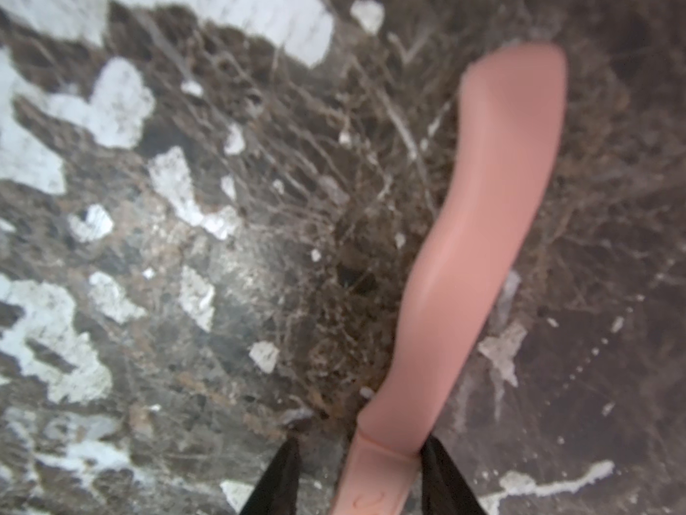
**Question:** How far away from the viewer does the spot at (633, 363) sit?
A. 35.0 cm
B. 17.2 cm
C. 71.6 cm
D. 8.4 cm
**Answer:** D

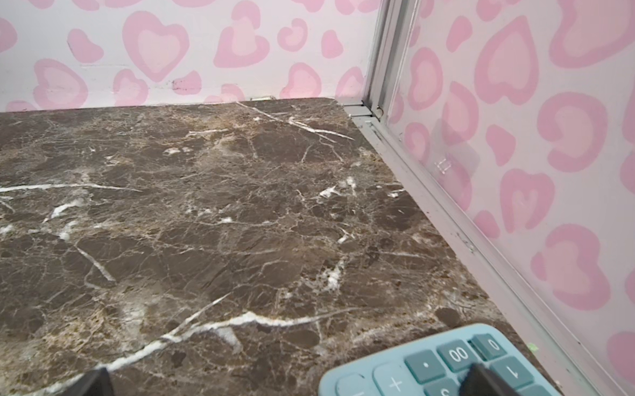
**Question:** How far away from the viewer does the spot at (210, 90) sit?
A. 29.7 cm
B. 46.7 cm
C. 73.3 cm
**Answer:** B

